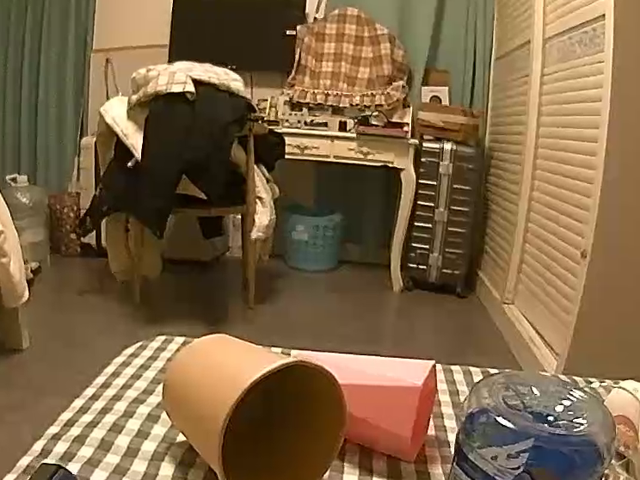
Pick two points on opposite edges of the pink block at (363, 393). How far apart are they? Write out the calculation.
Physical size ≈ 5.8 cm
Edges: (359, 443), (367, 355)
Size in pixels = √((367 − 359)² + (443 − 355)²) = 88 px
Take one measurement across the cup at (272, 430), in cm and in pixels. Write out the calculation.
Physical size ≈ 11.4 cm
Edges: (163, 395), (337, 452)
Size in pixels = √((337 − 163)² + (452 − 395)²) = 183 px
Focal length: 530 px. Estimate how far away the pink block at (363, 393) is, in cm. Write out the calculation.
Distance from the camera = focal length × physical size / size in pixels = 530 × 5.8 / 88 = 34.9 cm
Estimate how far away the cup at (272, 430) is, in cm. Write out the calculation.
Distance from the camera = focal length × physical size / size in pixels = 530 × 11.4 / 183 = 33.0 cm
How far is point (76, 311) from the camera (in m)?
1.974
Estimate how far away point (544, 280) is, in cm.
166.3
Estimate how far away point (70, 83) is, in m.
2.843
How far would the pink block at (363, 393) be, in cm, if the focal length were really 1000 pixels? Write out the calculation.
Distance from the camera = focal length × physical size / size in pixels = 1000 × 5.8 / 88 = 65.9 cm
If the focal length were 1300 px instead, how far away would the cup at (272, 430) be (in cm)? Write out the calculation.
Distance from the camera = focal length × physical size / size in pixels = 1300 × 11.4 / 183 = 81.0 cm
